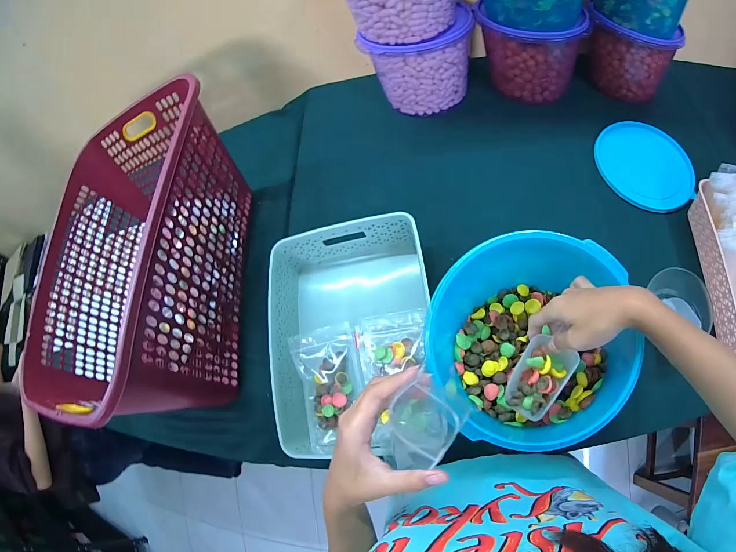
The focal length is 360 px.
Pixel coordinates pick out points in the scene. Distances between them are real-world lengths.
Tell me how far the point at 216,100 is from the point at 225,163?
30.2 centimetres

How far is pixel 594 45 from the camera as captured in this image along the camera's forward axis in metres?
0.460

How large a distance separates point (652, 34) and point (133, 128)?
3.502ft

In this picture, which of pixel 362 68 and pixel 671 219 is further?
pixel 362 68

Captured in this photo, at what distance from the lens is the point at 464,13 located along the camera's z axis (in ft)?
1.588

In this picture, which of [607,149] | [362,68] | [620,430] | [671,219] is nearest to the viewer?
[620,430]

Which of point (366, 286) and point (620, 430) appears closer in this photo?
point (620, 430)

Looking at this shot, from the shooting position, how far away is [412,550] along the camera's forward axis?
20.0 centimetres

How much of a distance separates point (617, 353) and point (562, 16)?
51.5 cm

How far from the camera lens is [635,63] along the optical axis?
0.424 m

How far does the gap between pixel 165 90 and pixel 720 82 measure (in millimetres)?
1230

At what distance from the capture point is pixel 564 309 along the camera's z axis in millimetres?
275

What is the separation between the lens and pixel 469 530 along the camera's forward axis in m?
0.212

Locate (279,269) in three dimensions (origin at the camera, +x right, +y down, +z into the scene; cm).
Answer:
(-13.8, -1.1, 54.2)

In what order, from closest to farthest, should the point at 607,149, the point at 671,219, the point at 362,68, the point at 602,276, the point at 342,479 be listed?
the point at 342,479 < the point at 602,276 < the point at 671,219 < the point at 607,149 < the point at 362,68

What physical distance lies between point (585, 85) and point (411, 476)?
736 millimetres

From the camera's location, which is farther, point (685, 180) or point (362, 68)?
point (362, 68)

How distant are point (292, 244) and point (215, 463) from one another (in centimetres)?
112.2

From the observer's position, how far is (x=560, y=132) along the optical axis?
0.545 m

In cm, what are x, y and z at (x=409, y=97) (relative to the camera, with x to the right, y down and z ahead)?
(6.6, -33.5, 60.6)

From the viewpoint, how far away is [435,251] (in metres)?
0.522

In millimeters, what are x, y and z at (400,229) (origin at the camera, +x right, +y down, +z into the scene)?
(47, -68, 519)

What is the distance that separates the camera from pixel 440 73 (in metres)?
0.539
